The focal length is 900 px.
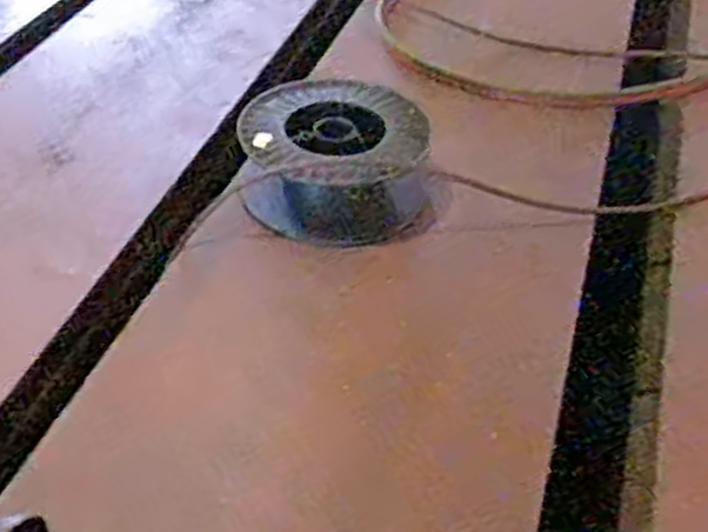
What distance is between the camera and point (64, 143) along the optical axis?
4.803ft

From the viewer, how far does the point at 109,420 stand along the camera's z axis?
89.1 cm

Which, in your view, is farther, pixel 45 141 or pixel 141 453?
pixel 45 141

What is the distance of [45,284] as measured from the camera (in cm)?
130.6

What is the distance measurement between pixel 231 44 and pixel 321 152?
51.4 cm

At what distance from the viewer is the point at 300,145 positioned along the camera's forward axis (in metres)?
1.24

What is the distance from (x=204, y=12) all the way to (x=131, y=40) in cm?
16.3

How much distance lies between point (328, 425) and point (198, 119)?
2.619 feet

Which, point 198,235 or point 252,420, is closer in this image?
point 252,420

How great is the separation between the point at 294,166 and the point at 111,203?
1.360 ft

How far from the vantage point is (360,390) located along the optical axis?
84.3 cm

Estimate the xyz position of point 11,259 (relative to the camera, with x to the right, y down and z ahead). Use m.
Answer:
(-0.510, -0.009, 1.288)

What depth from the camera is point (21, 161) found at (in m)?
1.44

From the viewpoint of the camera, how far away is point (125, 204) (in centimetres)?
144.4

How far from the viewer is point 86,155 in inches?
58.19

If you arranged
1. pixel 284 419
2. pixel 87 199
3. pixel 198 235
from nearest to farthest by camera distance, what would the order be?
1. pixel 284 419
2. pixel 198 235
3. pixel 87 199

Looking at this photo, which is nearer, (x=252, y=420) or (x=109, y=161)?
(x=252, y=420)

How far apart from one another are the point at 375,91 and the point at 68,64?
2.356ft

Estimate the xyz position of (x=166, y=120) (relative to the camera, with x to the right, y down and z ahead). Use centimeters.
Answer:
(-32.2, -25.0, 150.3)

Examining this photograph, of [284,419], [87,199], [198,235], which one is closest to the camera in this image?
[284,419]

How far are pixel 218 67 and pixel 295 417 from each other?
2.959ft

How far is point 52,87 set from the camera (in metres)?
1.46

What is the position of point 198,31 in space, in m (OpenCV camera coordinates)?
(-0.301, -0.455, 1.691)
